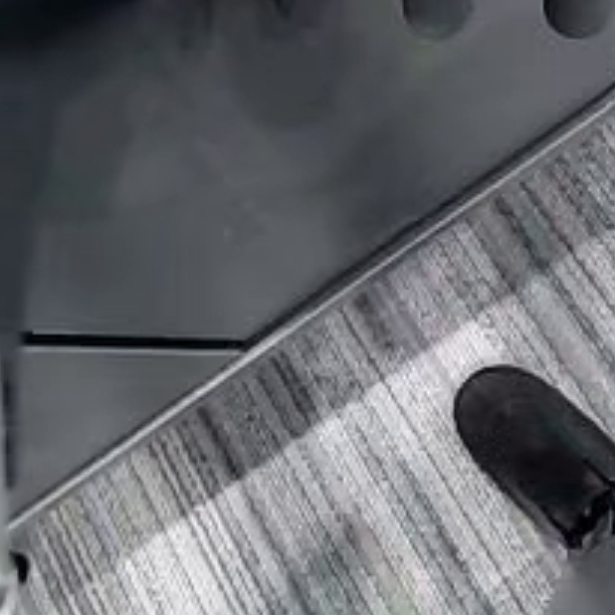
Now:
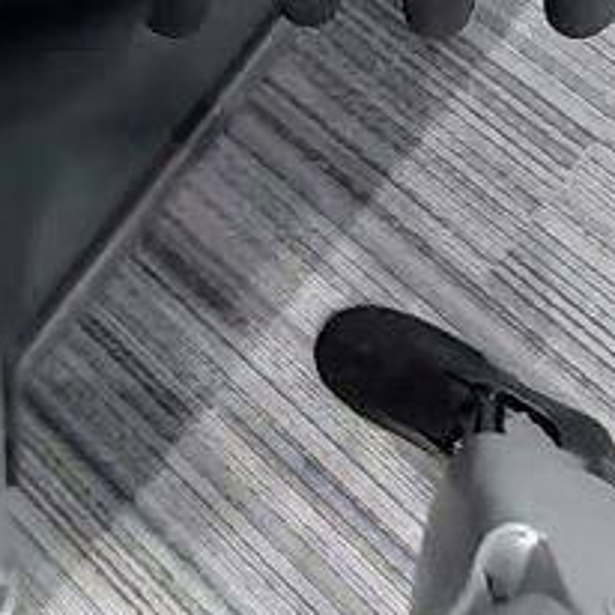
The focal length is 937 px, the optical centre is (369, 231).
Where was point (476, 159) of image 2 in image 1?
out of view
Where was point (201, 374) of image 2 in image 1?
[338, 383]
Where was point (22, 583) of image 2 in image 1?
[120, 522]
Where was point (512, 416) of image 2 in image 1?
out of view
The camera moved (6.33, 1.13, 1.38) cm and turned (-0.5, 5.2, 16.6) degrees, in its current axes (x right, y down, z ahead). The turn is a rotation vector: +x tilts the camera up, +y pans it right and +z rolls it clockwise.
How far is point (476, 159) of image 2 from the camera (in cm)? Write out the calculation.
In image 1: out of view, so can't triangulate
Estimated depth ≈ 59.4 cm
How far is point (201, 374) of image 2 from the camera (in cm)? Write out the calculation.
In image 1: (338, 383)
Lens distortion: small
Corrected for the turn = (338, 383) rotated by (0.5, -5.2, -16.6) degrees = (298, 390)
Parallax in x = 298 − 201 = 97 px
Pixels from centre = 298 − 369 = -71 px
Depth = (focal length × move right − pixels from centre × move ahead) / parallax = (937 × 6.33 − (-71) × 1.38) / 97 = (5931.21 − (-97.98)) / 97 = 6029.19 / 97 = 62.2 cm
